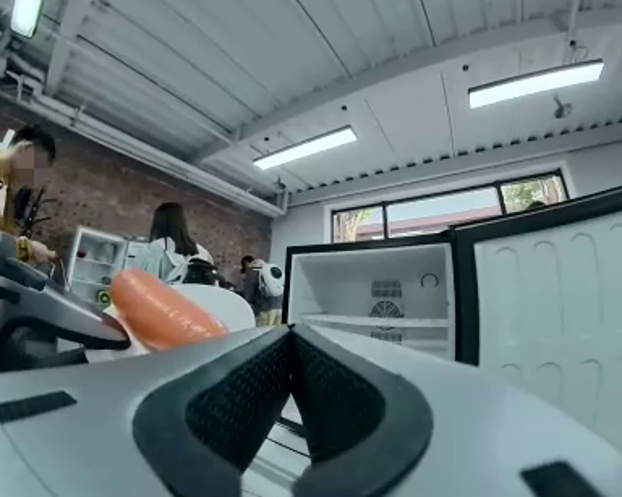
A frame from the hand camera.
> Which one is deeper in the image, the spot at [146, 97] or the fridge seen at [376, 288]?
The spot at [146, 97]
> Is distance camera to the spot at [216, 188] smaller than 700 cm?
Yes
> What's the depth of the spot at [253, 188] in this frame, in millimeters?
4145 mm
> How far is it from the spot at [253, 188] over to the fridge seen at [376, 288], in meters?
3.818 m
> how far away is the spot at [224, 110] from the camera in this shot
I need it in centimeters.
219.2 cm
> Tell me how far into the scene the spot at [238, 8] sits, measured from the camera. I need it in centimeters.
113.4 cm
